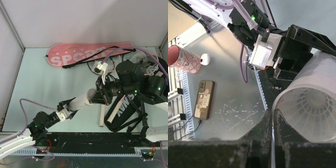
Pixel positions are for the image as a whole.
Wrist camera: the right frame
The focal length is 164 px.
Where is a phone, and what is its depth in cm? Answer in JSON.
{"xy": [204, 99], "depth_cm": 67.3}
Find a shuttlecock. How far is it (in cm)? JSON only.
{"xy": [314, 109], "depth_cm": 18.4}
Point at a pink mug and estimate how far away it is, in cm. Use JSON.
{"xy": [182, 59], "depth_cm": 64.0}
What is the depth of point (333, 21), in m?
0.525
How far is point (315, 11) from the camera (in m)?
0.558
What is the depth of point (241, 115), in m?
0.599
